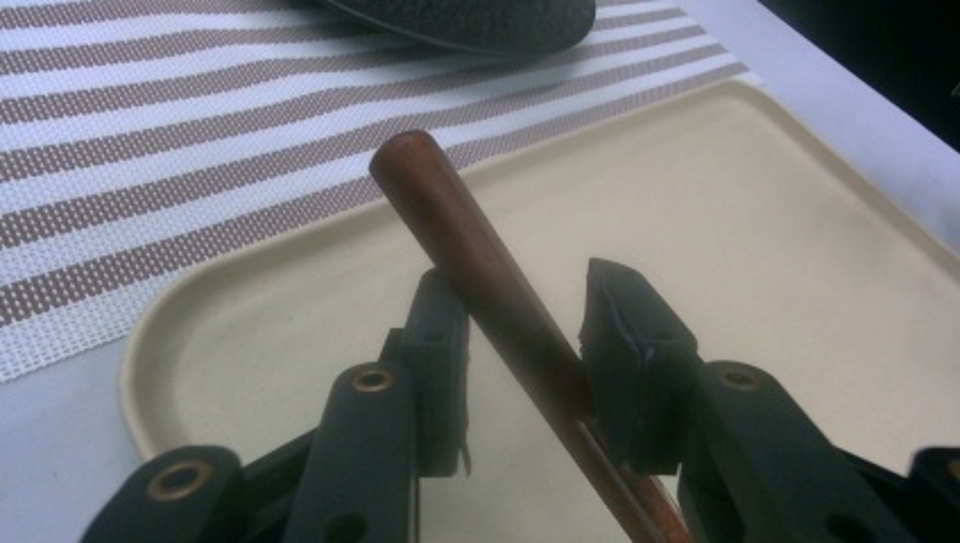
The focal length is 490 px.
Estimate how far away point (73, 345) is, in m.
0.124
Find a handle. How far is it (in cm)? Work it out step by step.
Position in the image: (476, 243)
Endpoints: (505, 363), (558, 328)
Apparent size = √((558 − 505)² + (363 − 328)²) = 64 px
Actual size ≈ 1.2 cm
Distance = focal length × actual size / apparent size = 490 × 1.2 / 64 = 9.2 cm
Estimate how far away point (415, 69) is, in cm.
23.3
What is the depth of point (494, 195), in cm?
19.9
